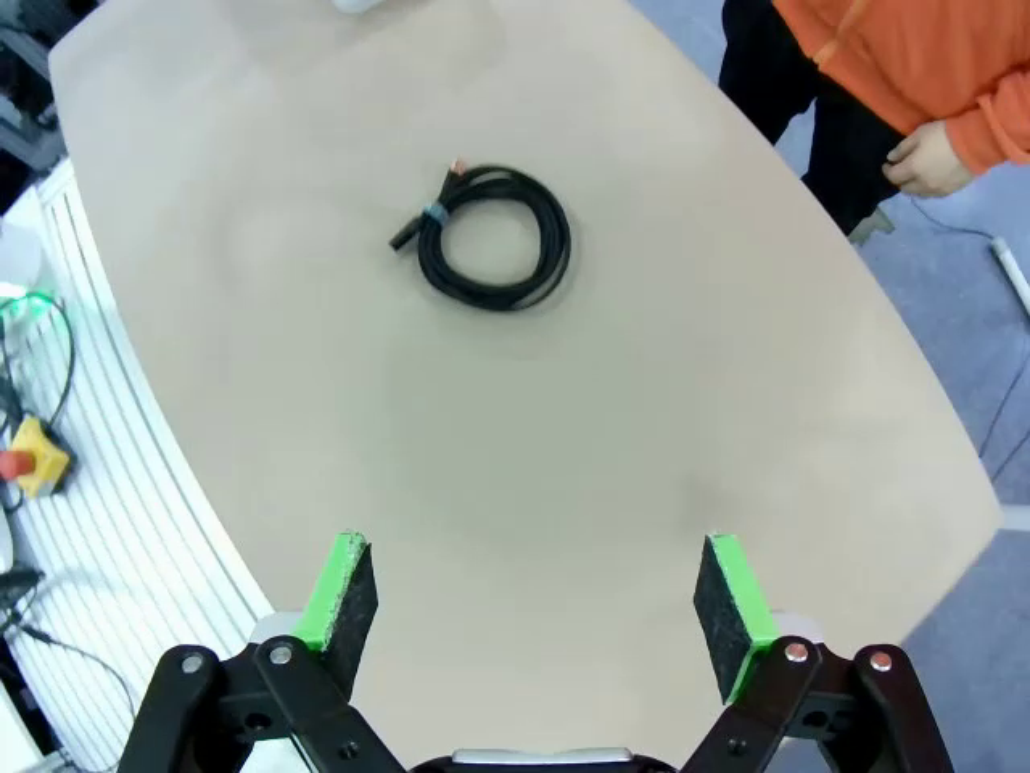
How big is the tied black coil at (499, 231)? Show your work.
Physical size ≈ 12.0 cm
Edge pixels: (447, 295), (540, 182)
Size in pixels = √((540 - 447)² + (295 - 182)²) = 146 px
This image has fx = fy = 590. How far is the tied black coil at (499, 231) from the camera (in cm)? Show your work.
Distance = focal length · physical size / size in pixels = 590 · 12.0 / 146 = 48.5 cm
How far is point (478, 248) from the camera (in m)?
0.477
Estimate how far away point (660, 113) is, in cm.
48.8
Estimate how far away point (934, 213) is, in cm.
136.7
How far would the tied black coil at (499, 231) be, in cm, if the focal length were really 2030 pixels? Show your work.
Distance = focal length · physical size / size in pixels = 2030 · 12.0 / 146 = 166.8 cm
